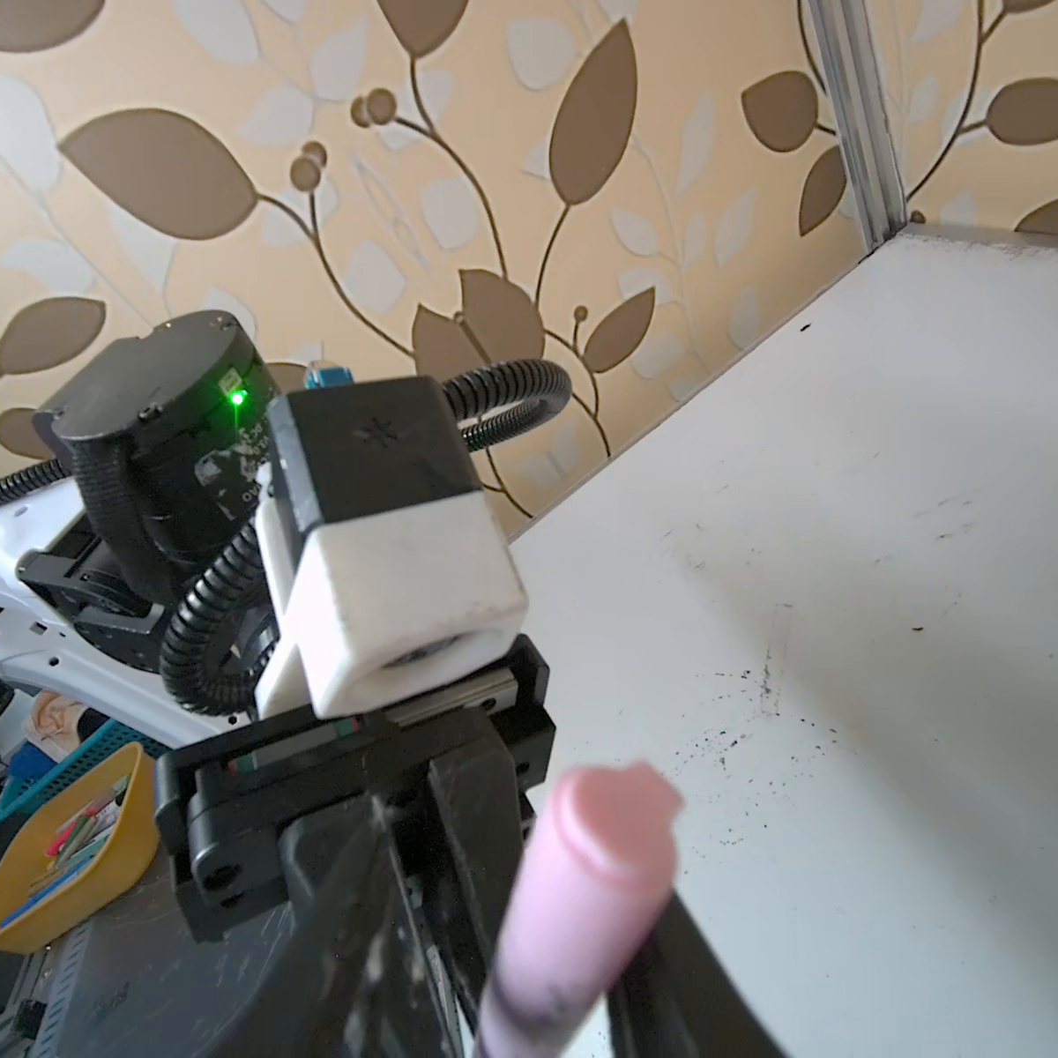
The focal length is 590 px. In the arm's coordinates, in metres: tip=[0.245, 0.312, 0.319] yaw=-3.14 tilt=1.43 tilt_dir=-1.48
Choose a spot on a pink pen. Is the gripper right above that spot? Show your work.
Pink pen: at (599, 865)
Where the gripper would land: below the picture
Gap right in the picture ~ 0.030 m
Gap up in the picture ~ -0.020 m (measured in the arm's xy plane; from this camera angle, the point appears above the landing spot)
Picture right, in the arm's axes = (cos(yaw), sin(yaw)) = (cos(-3.14), sin(-3.14)) = (-1.000, -0.002)
Picture up, in the arm's axes = (-sin(yaw), cos(yaw)) = (0.002, -1.000)
Move = gap right * picture right + gap up * picture up = 0.030 * (-1.000, -0.002) + (-0.020) * (0.002, -1.000) = (-0.030, 0.020) m
New position = tip + move = (0.245, 0.312) + (-0.030, 0.020) = (0.215, 0.332) m
Distance to move = sqrt((-0.030)**2 + 0.020**2) = 0.036 m
Lined up (within 0.02 m)? 0.036 >= 0.02, so no
